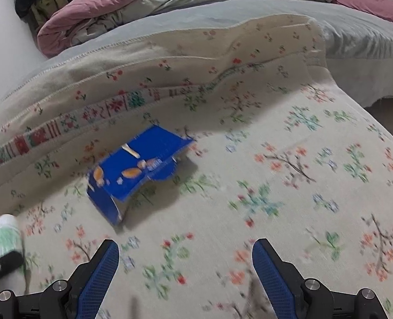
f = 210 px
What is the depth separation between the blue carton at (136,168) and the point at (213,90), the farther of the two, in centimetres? 6.8 cm
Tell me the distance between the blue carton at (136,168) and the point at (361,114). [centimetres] 28.8 cm
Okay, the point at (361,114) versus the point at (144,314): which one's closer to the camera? the point at (144,314)
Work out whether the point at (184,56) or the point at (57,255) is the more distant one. the point at (184,56)
